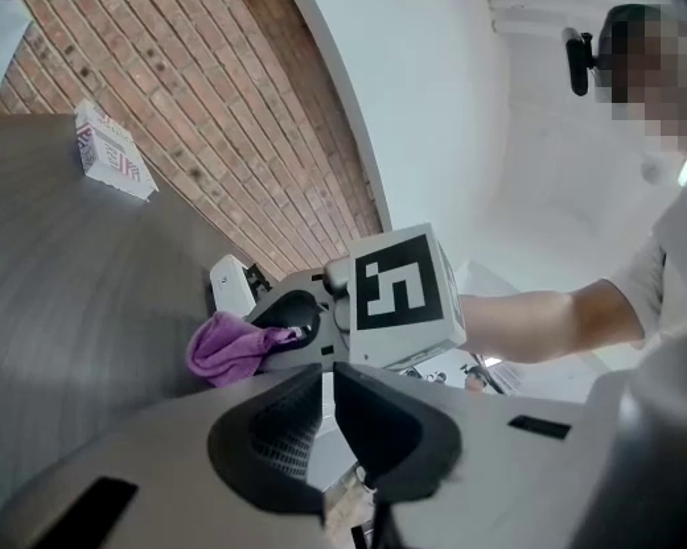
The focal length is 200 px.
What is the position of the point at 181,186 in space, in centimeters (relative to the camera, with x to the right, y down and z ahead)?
(-52.9, -29.1, 50.2)

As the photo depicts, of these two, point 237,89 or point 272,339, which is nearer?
point 272,339

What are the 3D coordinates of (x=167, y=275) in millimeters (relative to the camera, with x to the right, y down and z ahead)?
(-278, 3, 248)

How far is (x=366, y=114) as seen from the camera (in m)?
0.609

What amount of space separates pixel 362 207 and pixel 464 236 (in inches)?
54.90

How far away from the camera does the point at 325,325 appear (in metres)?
0.165

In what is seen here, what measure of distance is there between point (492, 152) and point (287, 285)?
207.9 cm

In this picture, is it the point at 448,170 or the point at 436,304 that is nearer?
the point at 436,304

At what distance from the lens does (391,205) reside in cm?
98.1

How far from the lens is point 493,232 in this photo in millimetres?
1789

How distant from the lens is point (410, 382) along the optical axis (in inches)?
3.25

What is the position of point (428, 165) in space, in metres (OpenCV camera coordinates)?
(0.474, -0.587, 0.973)

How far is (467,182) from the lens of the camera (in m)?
1.341

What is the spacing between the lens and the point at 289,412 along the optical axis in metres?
0.074

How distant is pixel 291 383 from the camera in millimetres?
81

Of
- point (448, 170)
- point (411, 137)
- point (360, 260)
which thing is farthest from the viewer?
point (448, 170)

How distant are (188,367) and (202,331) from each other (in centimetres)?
7.6

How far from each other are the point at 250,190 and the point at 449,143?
111.5 centimetres

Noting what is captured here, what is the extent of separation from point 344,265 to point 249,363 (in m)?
0.122

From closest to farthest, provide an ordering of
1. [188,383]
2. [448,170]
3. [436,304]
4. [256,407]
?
1. [256,407]
2. [436,304]
3. [188,383]
4. [448,170]

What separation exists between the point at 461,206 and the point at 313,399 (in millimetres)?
1826

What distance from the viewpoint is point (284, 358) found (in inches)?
6.40

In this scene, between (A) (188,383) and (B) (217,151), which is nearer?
(A) (188,383)
